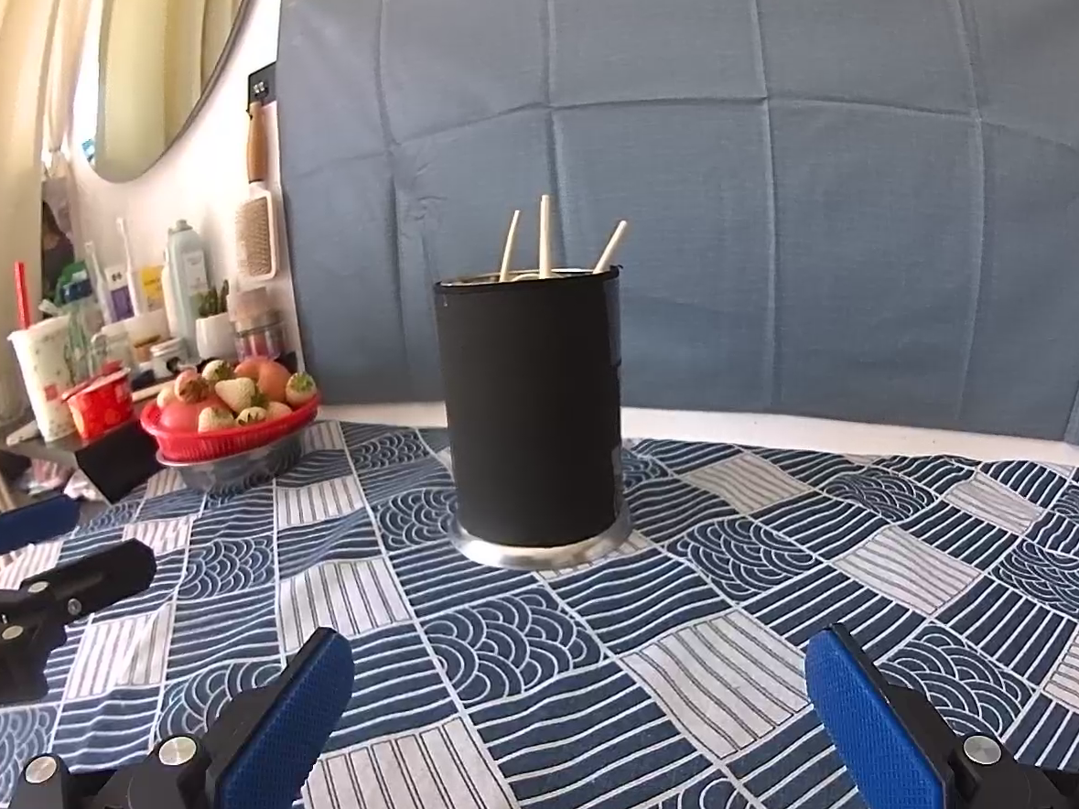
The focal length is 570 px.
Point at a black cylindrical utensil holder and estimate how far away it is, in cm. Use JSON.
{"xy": [530, 350], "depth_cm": 28.1}
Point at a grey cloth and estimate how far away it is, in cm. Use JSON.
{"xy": [901, 139], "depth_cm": 37.7}
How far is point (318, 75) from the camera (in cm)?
51.6
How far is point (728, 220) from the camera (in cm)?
46.4
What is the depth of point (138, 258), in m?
0.713
